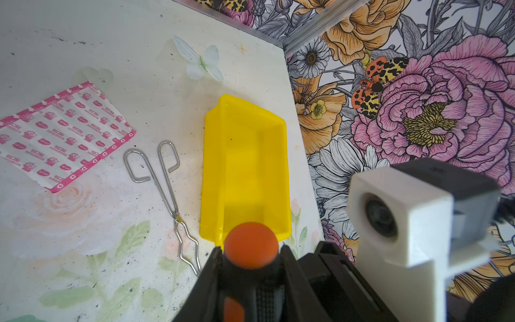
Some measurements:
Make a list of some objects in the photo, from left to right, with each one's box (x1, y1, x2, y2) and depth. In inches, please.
- pink and white packet: [0, 81, 136, 193]; 8.6 in
- yellow plastic bin: [200, 95, 292, 247]; 16.0 in

